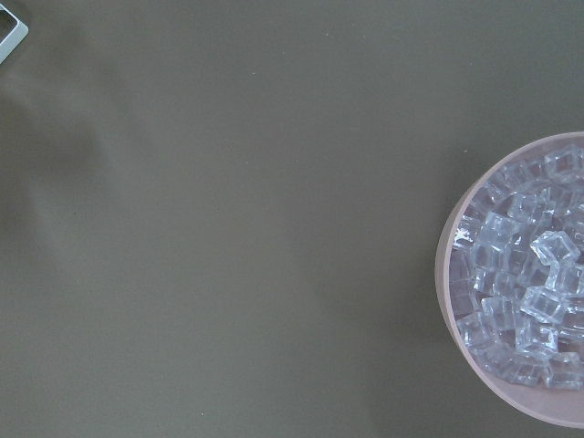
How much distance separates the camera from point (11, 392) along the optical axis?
1.186 feet

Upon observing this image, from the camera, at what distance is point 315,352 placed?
36.9 cm

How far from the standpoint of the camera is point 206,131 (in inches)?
14.66

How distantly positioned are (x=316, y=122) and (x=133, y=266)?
203mm

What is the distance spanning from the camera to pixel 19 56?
0.37 meters

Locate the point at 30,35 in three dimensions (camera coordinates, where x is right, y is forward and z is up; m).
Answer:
(-0.230, 0.371, 0.164)

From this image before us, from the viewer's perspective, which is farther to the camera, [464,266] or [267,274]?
[267,274]

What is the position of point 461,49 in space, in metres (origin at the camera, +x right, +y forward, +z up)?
(0.151, 0.380, 0.154)

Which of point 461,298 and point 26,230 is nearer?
point 461,298

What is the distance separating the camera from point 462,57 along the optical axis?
0.38 metres

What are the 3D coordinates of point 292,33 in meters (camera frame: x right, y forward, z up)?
(0.000, 0.377, 0.167)

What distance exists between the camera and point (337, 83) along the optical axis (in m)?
0.38

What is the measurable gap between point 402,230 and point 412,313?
7.3 cm

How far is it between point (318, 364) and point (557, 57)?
1.144 feet

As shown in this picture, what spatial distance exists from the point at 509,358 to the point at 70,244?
367 millimetres

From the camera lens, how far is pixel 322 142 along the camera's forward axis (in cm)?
37.4

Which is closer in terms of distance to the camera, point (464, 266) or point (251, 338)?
point (464, 266)

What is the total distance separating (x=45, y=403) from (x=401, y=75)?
42.1 centimetres

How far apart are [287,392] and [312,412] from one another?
2.8cm

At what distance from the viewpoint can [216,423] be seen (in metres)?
0.36

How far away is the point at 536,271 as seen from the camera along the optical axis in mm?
322
